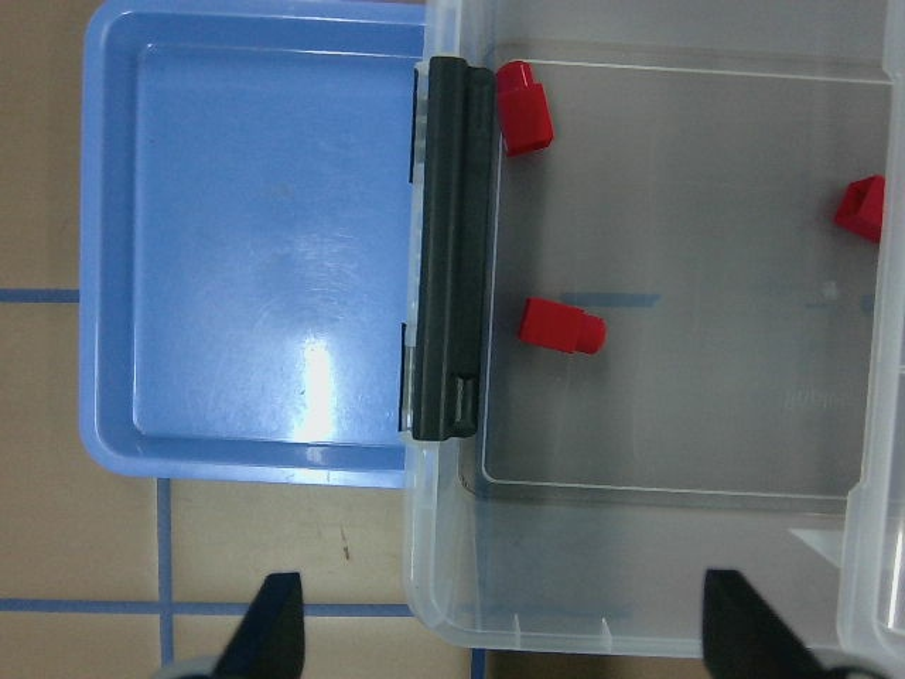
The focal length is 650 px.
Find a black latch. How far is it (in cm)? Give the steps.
Location: (450, 242)
Edges: (445, 440), (466, 63)
Size in the image = sqrt((466 - 445)^2 + (440 - 63)^2) = 378 px
Physical size ≈ 17.9 cm
Depth = focal length * physical size / size in the image = 650 * 17.9 / 378 = 30.8 cm
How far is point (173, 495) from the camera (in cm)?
49.4
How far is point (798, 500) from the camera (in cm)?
49.1
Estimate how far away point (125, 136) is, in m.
0.47
